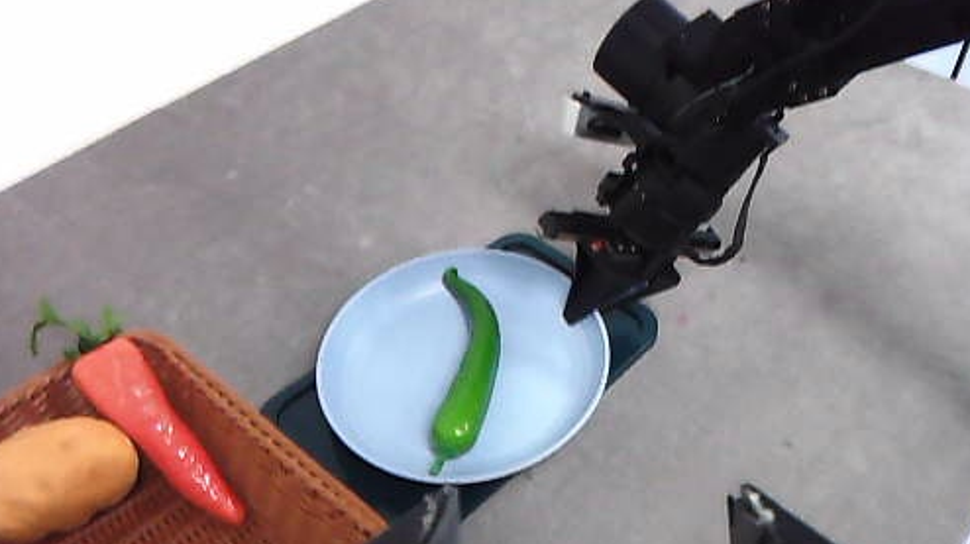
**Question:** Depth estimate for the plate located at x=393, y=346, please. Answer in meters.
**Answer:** I'd estimate 0.662 m.

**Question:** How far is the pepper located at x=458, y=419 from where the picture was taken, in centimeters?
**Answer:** I'd estimate 60.1 cm.

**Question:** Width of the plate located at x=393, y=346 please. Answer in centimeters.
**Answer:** I'd put it at 20.6 cm.

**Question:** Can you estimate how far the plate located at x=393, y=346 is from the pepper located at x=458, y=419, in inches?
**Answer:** About 3.8 in.

